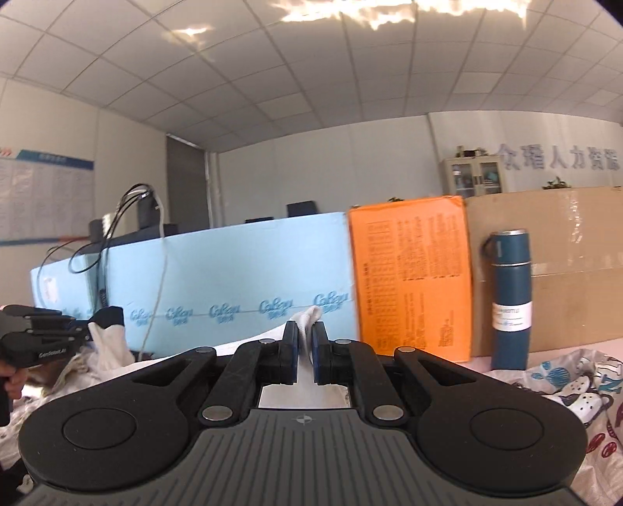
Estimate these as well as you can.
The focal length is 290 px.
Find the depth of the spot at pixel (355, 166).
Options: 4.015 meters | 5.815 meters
4.015 meters
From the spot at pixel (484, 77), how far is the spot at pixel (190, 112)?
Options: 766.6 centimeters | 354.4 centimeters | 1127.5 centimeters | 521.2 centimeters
354.4 centimeters
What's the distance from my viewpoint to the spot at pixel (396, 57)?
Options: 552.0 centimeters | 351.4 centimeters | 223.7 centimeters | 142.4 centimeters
223.7 centimeters
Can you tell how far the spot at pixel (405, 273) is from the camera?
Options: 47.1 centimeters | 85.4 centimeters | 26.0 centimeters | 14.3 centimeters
47.1 centimeters
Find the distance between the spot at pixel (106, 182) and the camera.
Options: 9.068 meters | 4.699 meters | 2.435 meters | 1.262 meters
2.435 meters
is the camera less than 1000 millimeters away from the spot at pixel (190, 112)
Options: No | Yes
No
